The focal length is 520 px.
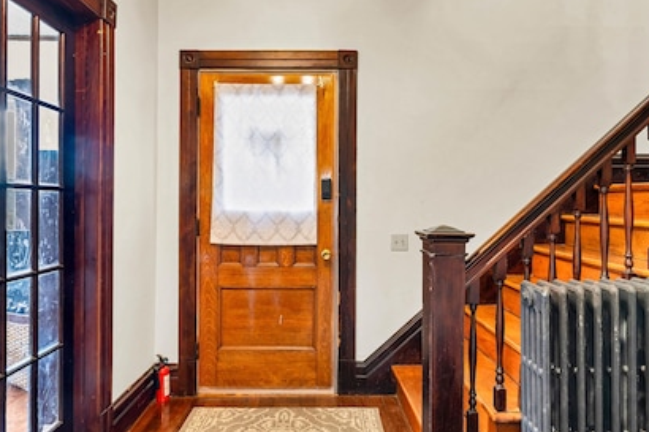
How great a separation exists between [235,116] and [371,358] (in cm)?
177

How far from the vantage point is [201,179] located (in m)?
3.31

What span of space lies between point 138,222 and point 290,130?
1.08 meters

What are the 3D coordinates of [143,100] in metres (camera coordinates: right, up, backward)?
(-1.07, 0.68, -2.99)

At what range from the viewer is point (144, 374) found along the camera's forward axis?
3072mm

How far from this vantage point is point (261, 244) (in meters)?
3.31

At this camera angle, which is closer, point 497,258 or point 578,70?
point 497,258

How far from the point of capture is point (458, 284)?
80.8 inches

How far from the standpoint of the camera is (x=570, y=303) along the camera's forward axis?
1866mm

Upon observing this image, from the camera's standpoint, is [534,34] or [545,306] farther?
[534,34]

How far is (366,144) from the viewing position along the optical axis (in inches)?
130

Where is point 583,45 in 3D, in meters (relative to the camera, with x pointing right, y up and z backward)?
(1.67, 1.11, -3.34)

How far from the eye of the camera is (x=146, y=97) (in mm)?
3048

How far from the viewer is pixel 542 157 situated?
3356mm

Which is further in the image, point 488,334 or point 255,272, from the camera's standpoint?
point 255,272

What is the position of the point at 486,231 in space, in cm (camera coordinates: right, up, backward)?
(104, -10, -336)

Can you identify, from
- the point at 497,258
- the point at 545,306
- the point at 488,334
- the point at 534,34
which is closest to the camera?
the point at 545,306

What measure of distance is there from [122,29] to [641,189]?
2.80 meters

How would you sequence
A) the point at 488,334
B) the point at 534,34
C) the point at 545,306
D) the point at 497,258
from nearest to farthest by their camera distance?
the point at 545,306
the point at 497,258
the point at 488,334
the point at 534,34

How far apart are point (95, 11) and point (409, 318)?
2.48 meters

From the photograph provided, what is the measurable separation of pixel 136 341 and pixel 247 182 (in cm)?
114

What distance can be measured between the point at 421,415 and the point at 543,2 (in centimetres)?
266

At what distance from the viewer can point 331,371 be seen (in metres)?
3.38
